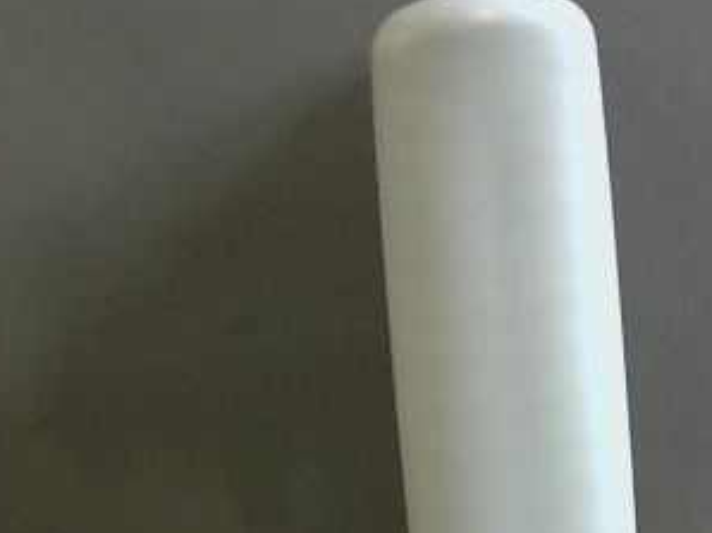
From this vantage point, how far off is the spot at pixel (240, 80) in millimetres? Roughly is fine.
251

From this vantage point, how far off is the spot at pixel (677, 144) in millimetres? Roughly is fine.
239

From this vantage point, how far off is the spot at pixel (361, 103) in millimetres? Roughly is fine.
248

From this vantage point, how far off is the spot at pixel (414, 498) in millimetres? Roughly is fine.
195

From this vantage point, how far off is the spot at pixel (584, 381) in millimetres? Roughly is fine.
185

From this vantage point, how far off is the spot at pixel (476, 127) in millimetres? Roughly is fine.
184

